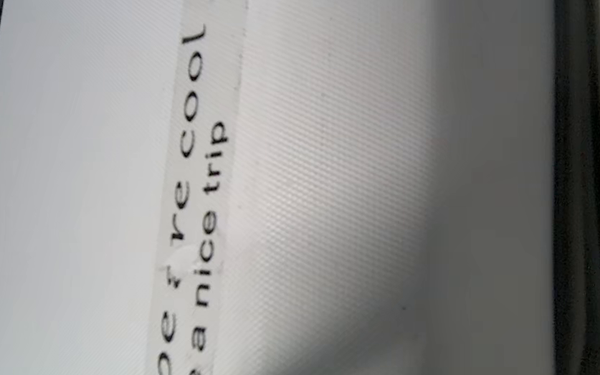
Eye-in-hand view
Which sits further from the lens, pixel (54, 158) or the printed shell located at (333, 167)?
pixel (54, 158)
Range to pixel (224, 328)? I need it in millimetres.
111 millimetres
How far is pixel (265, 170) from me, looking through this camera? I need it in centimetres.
10.9 centimetres
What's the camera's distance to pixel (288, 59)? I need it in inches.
4.3 inches
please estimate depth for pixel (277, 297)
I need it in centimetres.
10.2 centimetres
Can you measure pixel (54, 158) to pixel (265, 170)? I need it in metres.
0.131 metres
